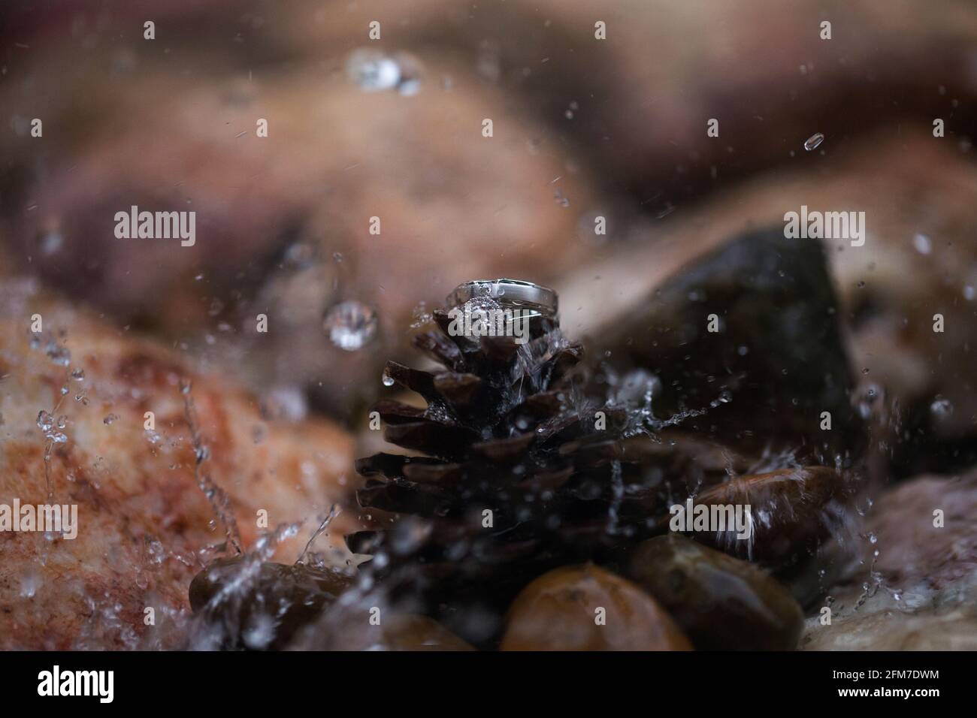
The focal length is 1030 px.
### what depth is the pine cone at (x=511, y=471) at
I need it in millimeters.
173

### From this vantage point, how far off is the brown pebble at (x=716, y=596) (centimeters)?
16.5

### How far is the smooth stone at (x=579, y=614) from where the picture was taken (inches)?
6.2

